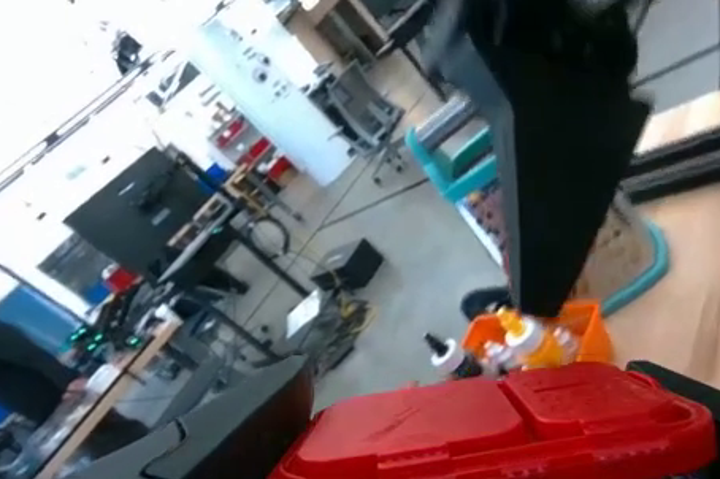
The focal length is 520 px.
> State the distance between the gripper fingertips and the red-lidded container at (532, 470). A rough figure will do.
It measures 0.04 metres.
